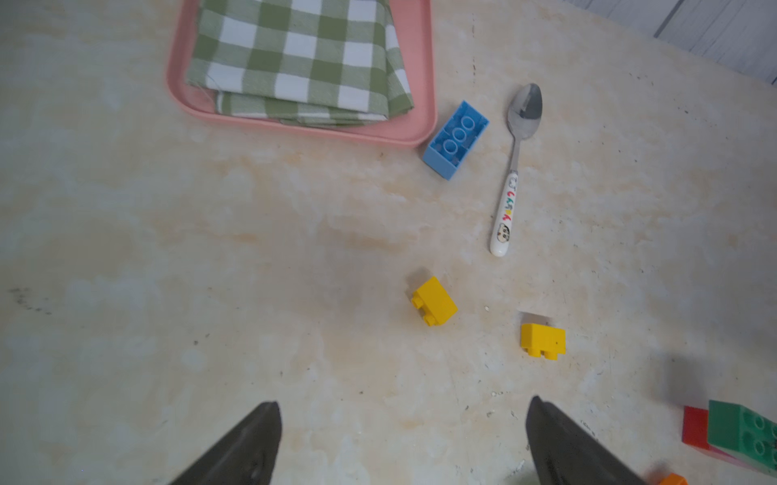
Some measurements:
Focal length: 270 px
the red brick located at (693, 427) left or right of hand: Right
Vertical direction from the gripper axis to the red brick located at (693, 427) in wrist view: Down
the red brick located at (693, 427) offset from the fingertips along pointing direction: 0.124 m
